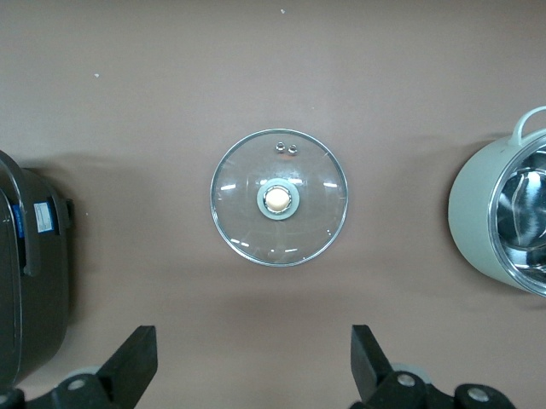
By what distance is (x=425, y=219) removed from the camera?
1.889 ft

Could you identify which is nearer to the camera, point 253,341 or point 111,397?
point 111,397

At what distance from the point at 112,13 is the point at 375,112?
19.11 inches

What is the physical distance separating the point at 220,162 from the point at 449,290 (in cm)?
46.3

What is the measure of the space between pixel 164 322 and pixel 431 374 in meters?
0.496

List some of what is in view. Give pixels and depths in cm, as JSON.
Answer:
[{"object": "big black appliance", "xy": [30, 273], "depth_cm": 46.2}, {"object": "steel pot", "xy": [503, 220], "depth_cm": 53.9}]

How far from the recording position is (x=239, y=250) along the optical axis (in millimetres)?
586

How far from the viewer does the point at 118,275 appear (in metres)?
0.599

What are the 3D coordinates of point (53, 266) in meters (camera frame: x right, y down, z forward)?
(-0.353, 0.092, 0.521)

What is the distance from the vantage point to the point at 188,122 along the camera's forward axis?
1.887ft

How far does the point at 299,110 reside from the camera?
1.865 ft

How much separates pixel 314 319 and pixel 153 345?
1.579 ft

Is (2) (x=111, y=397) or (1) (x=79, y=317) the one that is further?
(1) (x=79, y=317)

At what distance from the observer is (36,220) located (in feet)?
1.543

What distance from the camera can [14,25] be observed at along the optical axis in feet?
1.873

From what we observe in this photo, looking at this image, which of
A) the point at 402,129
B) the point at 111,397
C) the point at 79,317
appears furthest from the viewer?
the point at 79,317

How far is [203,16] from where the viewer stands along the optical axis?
56.1cm

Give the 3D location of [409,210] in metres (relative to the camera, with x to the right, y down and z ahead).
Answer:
(0.233, 0.005, 0.576)
